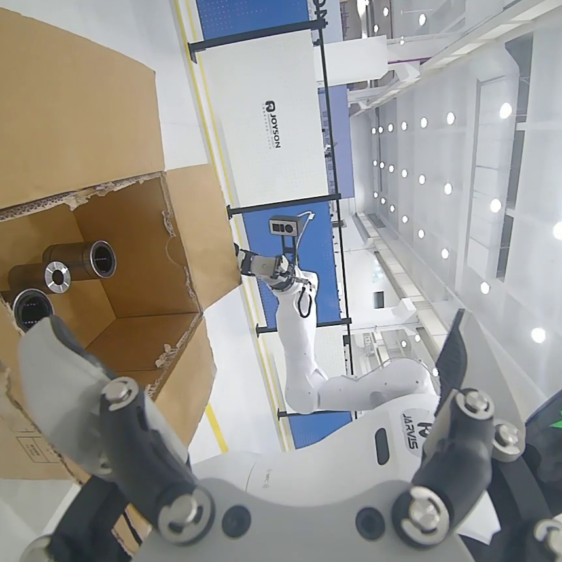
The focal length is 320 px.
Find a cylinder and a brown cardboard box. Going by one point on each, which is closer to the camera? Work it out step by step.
Cylinder: at (89, 260), depth ≈ 38.8 cm
Brown cardboard box: at (46, 131), depth ≈ 21.7 cm
Depths: 21.7 < 38.8
Closer: brown cardboard box
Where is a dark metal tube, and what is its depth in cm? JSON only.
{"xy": [31, 306], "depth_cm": 30.3}
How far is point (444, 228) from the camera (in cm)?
716.3
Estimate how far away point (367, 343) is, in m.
7.346
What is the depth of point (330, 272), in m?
3.394
